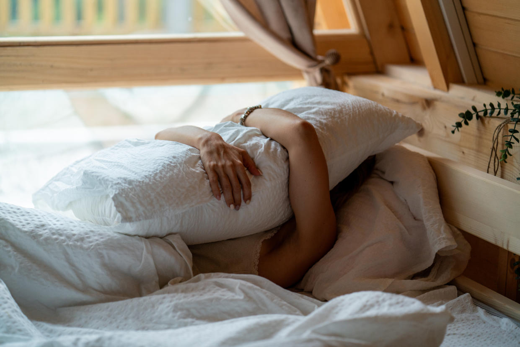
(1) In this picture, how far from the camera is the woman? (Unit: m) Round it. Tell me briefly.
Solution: In this image, the depth of the woman is roughly 1.4 m.
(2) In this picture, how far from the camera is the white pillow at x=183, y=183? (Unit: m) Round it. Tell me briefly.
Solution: In this image, the depth of the white pillow at x=183, y=183 is roughly 1.3 m.
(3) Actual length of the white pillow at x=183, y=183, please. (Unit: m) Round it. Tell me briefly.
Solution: End to end, the white pillow at x=183, y=183 spans about 0.7 m.
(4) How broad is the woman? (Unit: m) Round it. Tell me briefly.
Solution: From the image, the width of the woman is estimated at 0.3 m.
